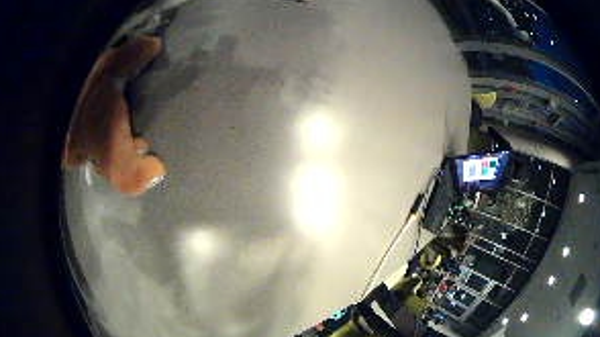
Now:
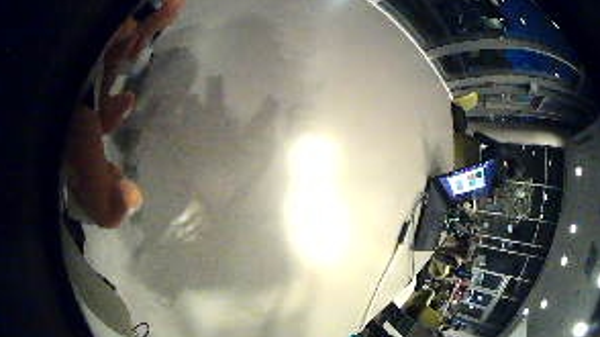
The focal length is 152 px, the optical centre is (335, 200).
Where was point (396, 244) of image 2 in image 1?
[409, 214]
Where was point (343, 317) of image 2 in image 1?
[346, 287]
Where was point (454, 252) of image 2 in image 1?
[449, 243]
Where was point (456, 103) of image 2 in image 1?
[474, 98]
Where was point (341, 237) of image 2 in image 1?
[362, 192]
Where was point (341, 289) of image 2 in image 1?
[352, 252]
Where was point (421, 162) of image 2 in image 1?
[438, 142]
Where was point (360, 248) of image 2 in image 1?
[376, 210]
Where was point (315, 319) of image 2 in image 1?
[320, 284]
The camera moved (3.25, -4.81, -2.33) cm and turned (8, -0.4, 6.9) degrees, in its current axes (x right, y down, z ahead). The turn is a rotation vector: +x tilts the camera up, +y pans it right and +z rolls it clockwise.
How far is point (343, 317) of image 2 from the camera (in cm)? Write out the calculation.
Match in image 1: (346, 287)
Lens distortion: too large to triangulate
Depth by eye: about 28.8 cm
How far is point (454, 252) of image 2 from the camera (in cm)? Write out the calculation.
Match in image 1: (449, 243)
Lens distortion: too large to triangulate
Depth by eye: about 120.8 cm
